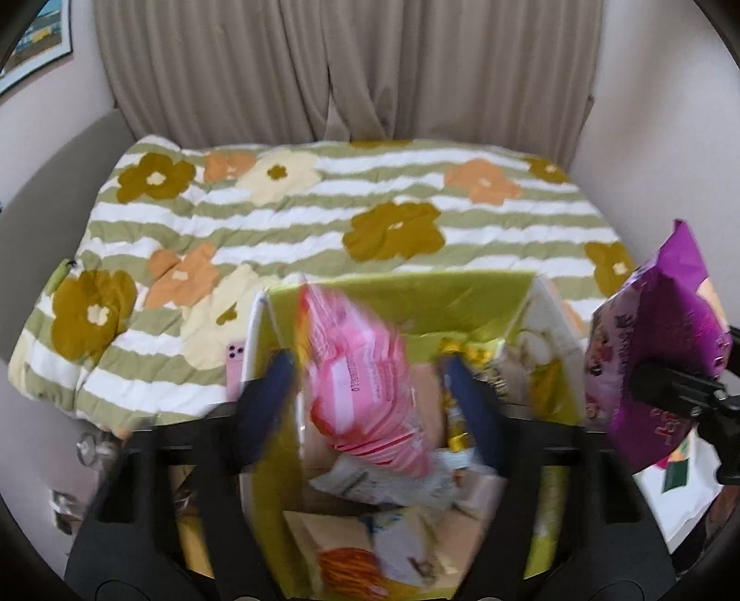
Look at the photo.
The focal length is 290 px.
**Question:** Range to pixel (449, 193)? Roughly is fine. Don't use digits.
**Answer:** thirty-three inches

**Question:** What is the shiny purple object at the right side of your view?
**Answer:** A snack-style packet

**Question:** distance from camera to the lime-green box at (463, 289)? Roughly is fine. Don't use digits.
**Answer:** ten inches

**Question:** Find the depth of pixel (573, 367). Roughly is fine. Don't use digits.
**Answer:** seven inches

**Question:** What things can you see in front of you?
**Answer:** I can see a bed with a striped floral quilt, curtains, and an open box holding a pink bag and other packets, with a purple packet to the right.

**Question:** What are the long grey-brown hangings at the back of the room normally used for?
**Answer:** Covering a window

**Question:** What's the spatial distance between pixel (224, 69) and the green-and-white striped quilt at (352, 204)? Roughly is fine. Don't use digits.
**Answer:** thirty-three inches

